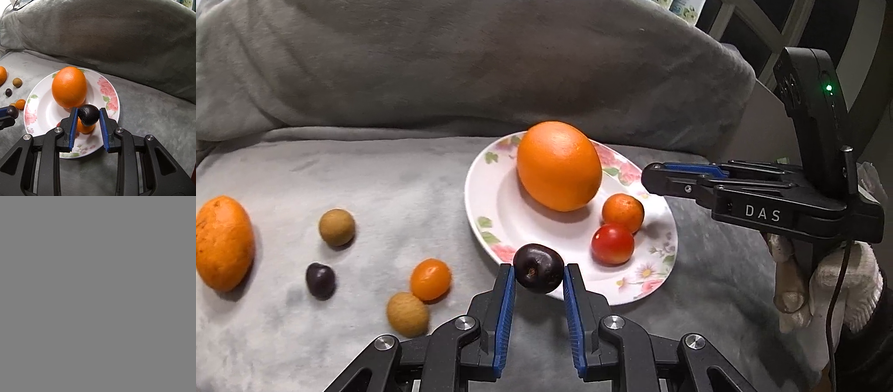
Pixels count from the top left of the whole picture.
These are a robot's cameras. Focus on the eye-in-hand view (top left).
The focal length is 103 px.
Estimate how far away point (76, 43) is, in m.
0.212
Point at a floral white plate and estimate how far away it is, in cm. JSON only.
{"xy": [103, 96], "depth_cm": 19.0}
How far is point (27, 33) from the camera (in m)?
0.261
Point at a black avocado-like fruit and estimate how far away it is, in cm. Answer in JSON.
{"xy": [89, 115], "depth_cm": 11.4}
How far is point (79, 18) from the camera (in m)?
0.164
